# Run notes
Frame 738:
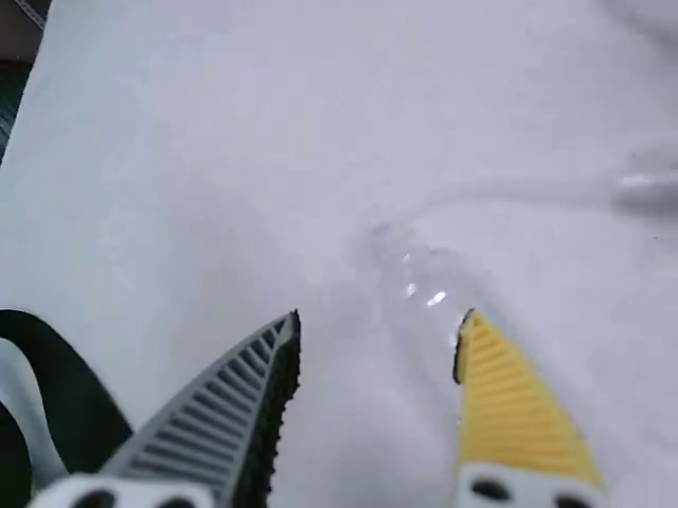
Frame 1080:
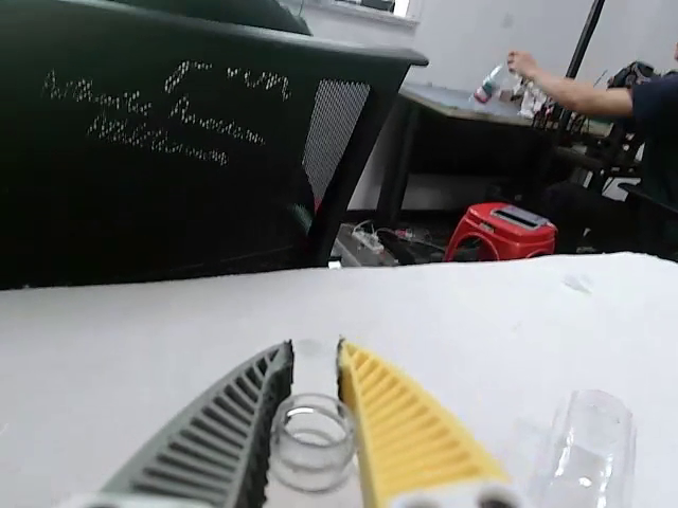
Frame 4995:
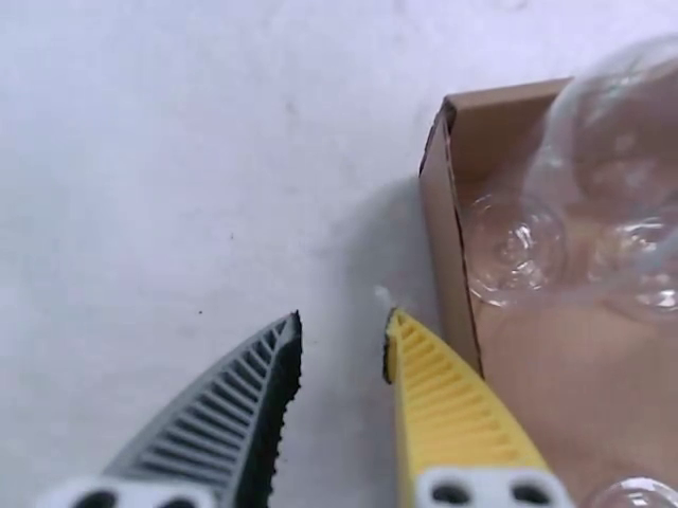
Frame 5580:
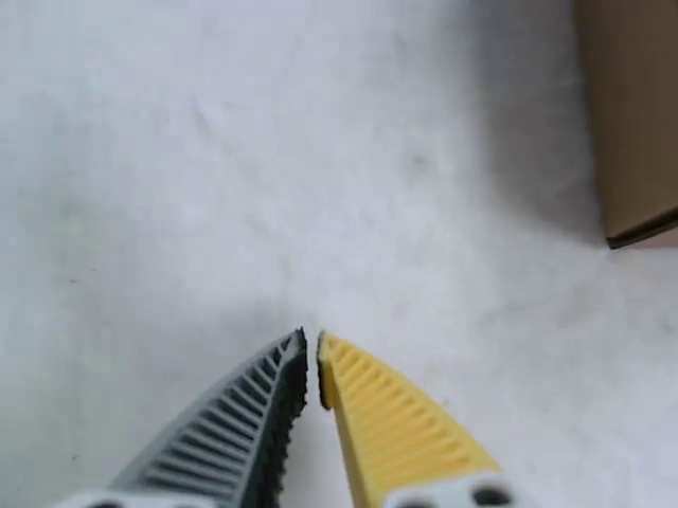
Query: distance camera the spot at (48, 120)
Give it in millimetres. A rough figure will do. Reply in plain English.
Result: The spot at (48, 120) has a depth from the camera of 198 millimetres.
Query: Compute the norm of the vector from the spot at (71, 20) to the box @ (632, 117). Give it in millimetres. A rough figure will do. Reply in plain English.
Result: As the crow flies, the spot at (71, 20) to the box @ (632, 117) is 216 millimetres.
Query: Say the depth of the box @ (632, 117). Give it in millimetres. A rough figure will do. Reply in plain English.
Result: The distance from the camera to the box @ (632, 117) is 152 millimetres.
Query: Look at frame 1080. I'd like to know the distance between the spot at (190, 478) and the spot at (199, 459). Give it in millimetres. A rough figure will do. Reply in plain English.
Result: Measured in 3D, the distance from the spot at (190, 478) to the spot at (199, 459) is 4 millimetres.
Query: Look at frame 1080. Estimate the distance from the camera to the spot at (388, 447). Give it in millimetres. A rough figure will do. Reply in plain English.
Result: The spot at (388, 447) sits 93 millimetres from the camera.
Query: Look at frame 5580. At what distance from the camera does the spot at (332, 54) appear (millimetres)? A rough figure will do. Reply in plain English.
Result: The spot at (332, 54) is at a depth of 191 millimetres.
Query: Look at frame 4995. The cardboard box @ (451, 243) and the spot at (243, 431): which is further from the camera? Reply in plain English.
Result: From the camera's viewpoint, the farther of the cardboard box @ (451, 243) and the spot at (243, 431) is the cardboard box @ (451, 243).
